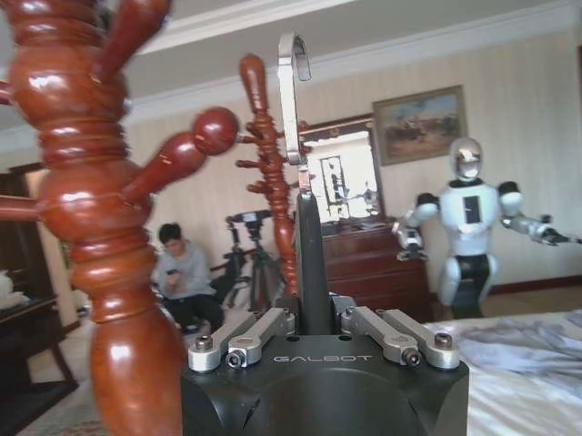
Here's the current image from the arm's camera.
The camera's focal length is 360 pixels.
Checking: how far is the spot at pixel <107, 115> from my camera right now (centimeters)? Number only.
28.7
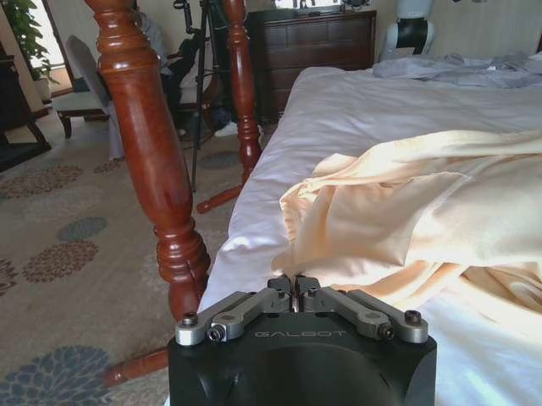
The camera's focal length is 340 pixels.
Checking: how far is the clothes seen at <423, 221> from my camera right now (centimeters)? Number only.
31.8
